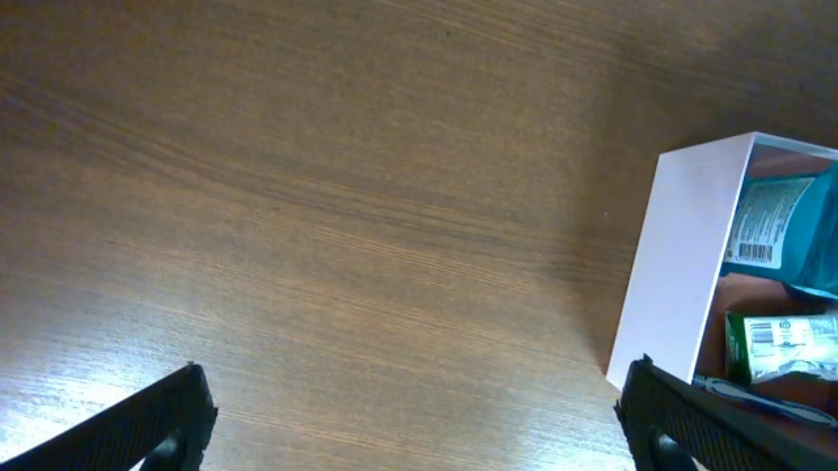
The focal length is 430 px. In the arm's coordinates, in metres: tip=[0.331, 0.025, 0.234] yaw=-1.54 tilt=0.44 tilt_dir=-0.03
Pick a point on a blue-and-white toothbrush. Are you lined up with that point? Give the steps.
Blue-and-white toothbrush: pixel (801, 412)
Going straight down, the gripper lands at: (410, 273)
Error right in the picture ≈ 0.321 m
Error up in the picture ≈ -0.113 m
Picture right, in the arm's axes = (cos(yaw), sin(yaw)) = (cos(-1.54), sin(-1.54)) = (0.031, -1.000)
Picture up, in the arm's axes = (-sin(yaw), cos(yaw)) = (1.000, 0.031)
Move = error right · picture right + error up · picture up = 0.321 · (0.031, -1.000) + (-0.113) · (1.000, 0.031) = (-0.103, -0.325) m
Target = tip + move = (0.331, 0.025) + (-0.103, -0.325) = (0.228, -0.300) m
Distance to move = √((-0.103)² + (-0.325)²) = 0.341 m
Lined up (within 0.02 m)? 0.341 ≥ 0.02, so no
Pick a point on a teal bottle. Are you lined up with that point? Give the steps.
Teal bottle: pixel (783, 233)
Going straight down, the gripper lands at: (410, 273)
Error right in the picture ≈ 0.220 m
Error up in the picture ≈ 0.034 m
Picture right, in the arm's axes = (cos(yaw), sin(yaw)) = (cos(-1.54), sin(-1.54)) = (0.031, -1.000)
Picture up, in the arm's axes = (-sin(yaw), cos(yaw)) = (1.000, 0.031)
Move = error right · picture right + error up · picture up = 0.220 · (0.031, -1.000) + 0.034 · (1.000, 0.031) = (0.041, -0.219) m
Target = tip + move = (0.331, 0.025) + (0.041, -0.219) = (0.372, -0.194) m
Distance to move = √(0.041² + (-0.219)²) = 0.223 m
Lined up (within 0.02 m)? 0.223 ≥ 0.02, so no
